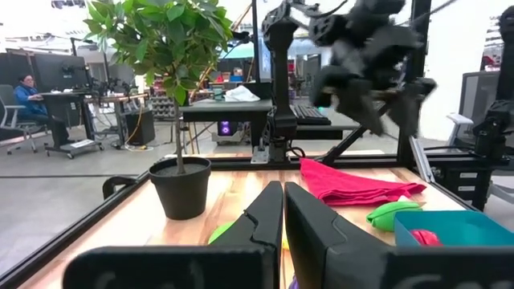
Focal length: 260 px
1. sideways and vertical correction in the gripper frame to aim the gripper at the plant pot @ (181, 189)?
15.9cm left, 18.6cm down
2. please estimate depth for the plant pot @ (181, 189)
49.0cm
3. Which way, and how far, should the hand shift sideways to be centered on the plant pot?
15.9cm left
